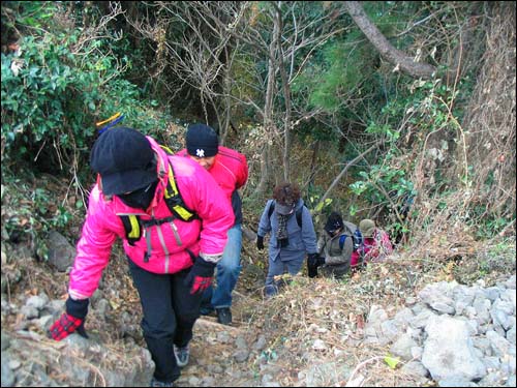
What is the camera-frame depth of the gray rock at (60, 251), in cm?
403.5
